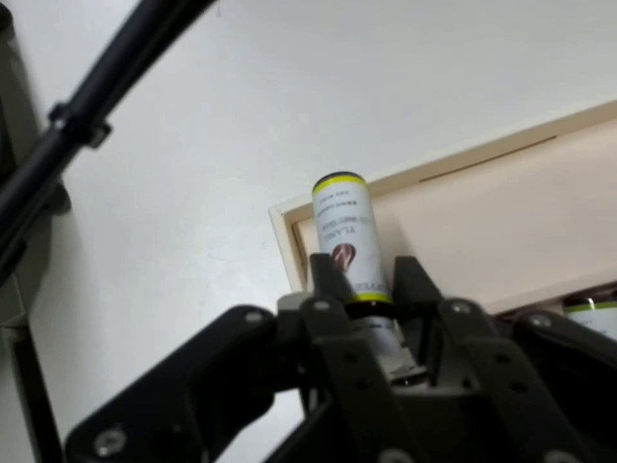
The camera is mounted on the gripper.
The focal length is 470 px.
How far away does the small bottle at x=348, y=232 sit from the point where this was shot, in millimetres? Somewhere near 169 millimetres.
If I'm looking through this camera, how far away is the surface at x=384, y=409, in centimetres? About 8.1 centimetres.
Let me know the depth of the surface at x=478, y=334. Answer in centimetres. The camera is 11.6 centimetres from the surface at x=478, y=334.
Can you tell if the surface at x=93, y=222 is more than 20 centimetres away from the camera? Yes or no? Yes.
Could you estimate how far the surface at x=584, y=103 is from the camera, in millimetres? Estimated at 274 millimetres.
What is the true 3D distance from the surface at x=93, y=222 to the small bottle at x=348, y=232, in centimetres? Roughly 22.0 centimetres.
